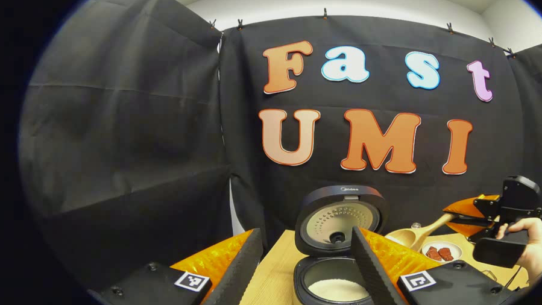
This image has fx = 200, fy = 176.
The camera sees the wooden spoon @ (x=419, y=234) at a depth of 20.8 centimetres.
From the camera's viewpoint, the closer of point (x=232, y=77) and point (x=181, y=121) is point (x=181, y=121).
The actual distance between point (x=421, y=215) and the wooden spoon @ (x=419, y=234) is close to 67.4 centimetres.
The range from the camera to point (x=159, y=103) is 63.3 centimetres.
